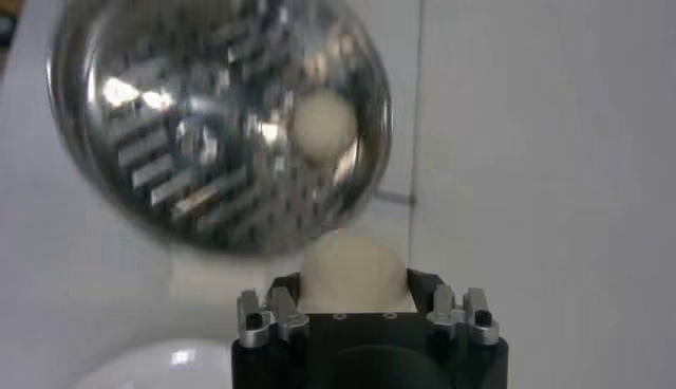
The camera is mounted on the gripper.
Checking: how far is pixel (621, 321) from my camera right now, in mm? Approximately 804 mm.
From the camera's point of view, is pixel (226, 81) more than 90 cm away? No
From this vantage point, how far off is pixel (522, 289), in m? 0.701 m, roughly.
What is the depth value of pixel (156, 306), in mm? Around 445 mm.
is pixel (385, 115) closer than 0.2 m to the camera No
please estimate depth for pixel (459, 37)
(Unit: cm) Estimated at 72.6 cm.
